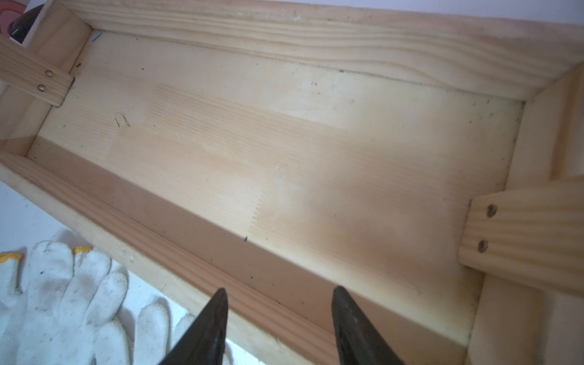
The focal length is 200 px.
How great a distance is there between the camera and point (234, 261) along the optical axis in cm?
19.0

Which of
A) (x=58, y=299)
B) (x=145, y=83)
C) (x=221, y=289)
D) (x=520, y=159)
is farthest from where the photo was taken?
(x=145, y=83)

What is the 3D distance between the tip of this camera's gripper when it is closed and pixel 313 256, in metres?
0.08

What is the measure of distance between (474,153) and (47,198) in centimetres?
38.8

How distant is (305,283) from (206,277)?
8.1cm

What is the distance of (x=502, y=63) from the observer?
0.14 meters

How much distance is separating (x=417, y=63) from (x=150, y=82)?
303mm

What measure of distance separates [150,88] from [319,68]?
217 millimetres

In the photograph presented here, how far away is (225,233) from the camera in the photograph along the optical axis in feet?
0.65

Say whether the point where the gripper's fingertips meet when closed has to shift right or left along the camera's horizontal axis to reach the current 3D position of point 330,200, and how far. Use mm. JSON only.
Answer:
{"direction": "right", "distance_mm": 41}

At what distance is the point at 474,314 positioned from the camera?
0.14 meters

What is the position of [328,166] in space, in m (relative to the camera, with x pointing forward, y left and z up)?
(0.186, -0.042, 0.013)

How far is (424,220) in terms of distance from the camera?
6.23 inches

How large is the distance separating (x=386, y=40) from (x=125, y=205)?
30.4cm

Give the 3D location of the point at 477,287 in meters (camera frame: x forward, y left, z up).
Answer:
(0.142, -0.136, -0.068)

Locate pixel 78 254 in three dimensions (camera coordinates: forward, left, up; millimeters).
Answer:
(234, 233, -78)

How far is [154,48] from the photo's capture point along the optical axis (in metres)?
0.28

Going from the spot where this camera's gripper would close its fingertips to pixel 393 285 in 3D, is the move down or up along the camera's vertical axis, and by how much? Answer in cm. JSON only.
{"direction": "down", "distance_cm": 2.3}

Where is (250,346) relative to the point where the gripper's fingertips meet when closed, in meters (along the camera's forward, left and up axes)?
(0.034, 0.020, -0.046)

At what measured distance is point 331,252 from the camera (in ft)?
0.56

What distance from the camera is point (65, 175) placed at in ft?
0.88

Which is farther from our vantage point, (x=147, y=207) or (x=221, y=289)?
(x=147, y=207)

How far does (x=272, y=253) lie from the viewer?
0.599 feet

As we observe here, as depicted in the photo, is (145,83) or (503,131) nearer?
(503,131)

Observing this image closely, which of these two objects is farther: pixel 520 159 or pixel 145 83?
pixel 145 83

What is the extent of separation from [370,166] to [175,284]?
0.18 metres

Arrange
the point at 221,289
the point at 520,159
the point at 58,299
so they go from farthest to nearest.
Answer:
the point at 58,299 → the point at 520,159 → the point at 221,289
